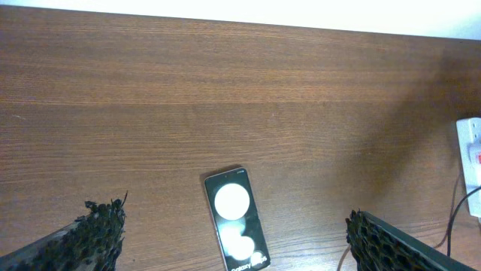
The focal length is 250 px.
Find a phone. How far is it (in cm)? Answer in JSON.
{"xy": [243, 244], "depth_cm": 38.6}
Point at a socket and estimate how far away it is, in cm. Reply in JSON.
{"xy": [468, 125], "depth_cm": 51.2}
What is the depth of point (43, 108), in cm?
34.5
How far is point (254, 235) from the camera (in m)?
0.392
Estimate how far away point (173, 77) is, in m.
0.395
